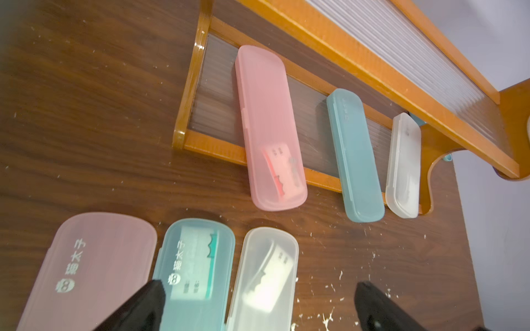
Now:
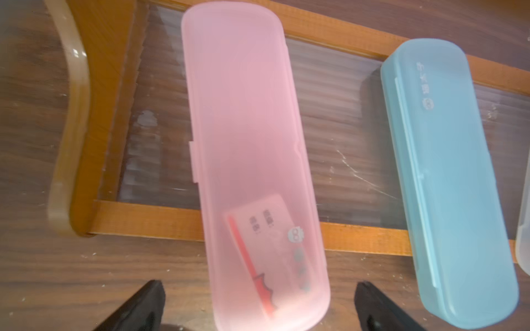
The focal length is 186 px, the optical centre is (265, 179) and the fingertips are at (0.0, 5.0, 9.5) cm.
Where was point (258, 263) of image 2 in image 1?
[276, 170]
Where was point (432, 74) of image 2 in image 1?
[348, 105]
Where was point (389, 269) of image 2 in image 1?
[330, 202]
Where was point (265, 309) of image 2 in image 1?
[279, 192]
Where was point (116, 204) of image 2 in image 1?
[198, 133]
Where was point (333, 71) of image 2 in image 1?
[304, 95]
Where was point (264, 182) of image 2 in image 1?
[278, 135]
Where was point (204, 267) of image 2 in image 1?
[235, 182]
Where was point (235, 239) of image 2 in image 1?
[265, 157]
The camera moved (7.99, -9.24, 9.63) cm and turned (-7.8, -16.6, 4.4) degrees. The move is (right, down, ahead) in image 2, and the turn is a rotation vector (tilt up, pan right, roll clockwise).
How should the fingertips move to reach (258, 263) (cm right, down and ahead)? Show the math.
Same point in image 1: (276, 170)
Lens distortion: small
Corrected for the turn = (276, 170) rotated by (7.8, 16.6, -4.4) degrees = (332, 140)
Parallax in y = 140 - 263 = -123 px
Pixels from centre = 140 - 179 = -39 px
Depth = (focal length * move down - pixels from centre * move ahead) / parallax = (186 * (-9.24) - (-39) * 9.63) / (-123) = (-1718.64 - (-375.57)) / (-123) = -1343.07 / (-123) = 10.9 cm
Right of the camera ≈ -0.4 cm
Down from the camera ≈ 4.6 cm
From the fingertips = (right, down, depth) - fingertips = (-0.4, 4.6, 10.9) - (0.0, 5.0, 9.5) = (-0.4, -0.4, 1.4) cm
Would the fingertips close on that exact spot? maybe
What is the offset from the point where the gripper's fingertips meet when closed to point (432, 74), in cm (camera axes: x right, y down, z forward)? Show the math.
Same point in image 1: (348, 105)
Lens distortion: small, but non-square pixels can throw off triangulation
Depth by eye ≈ 16.0 cm
Right of the camera ≈ 14.4 cm
Down from the camera ≈ -8.5 cm
From the fingertips = (right, down, depth) - fingertips = (14.4, -8.5, 16.0) - (0.0, 5.0, 9.5) = (14.4, -13.5, 6.5) cm
Would the fingertips close on that exact spot? no
